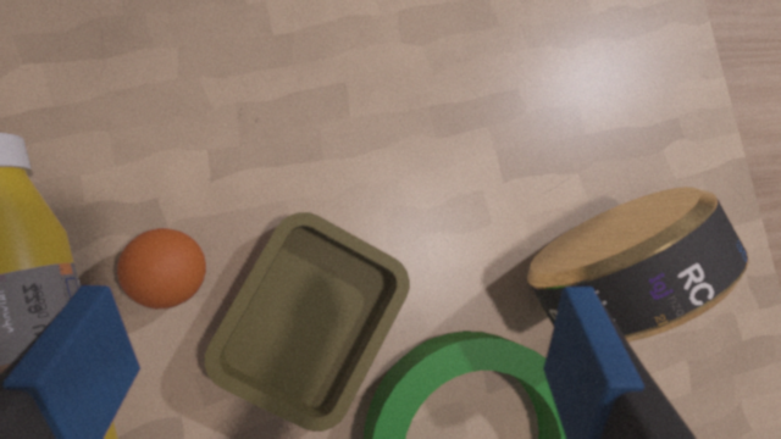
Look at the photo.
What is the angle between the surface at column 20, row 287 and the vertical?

59°

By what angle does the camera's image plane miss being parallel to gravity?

79°

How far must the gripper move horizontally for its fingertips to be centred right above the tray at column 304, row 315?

13 millimeters

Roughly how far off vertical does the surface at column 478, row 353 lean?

90°

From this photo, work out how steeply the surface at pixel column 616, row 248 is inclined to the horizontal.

89°

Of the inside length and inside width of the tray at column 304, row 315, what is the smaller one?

55 millimeters

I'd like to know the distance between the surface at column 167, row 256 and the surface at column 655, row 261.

187 millimeters

